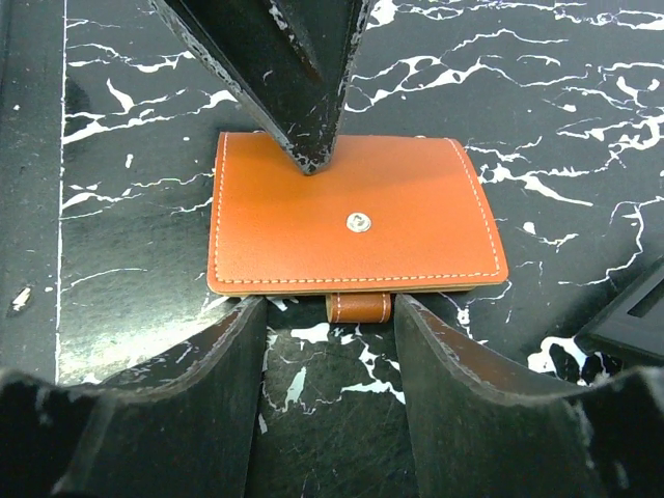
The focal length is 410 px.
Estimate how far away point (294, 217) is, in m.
0.148
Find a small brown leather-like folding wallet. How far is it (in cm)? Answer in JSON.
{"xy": [395, 218], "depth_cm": 15.1}
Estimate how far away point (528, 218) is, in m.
0.188
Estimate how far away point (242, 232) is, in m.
0.143
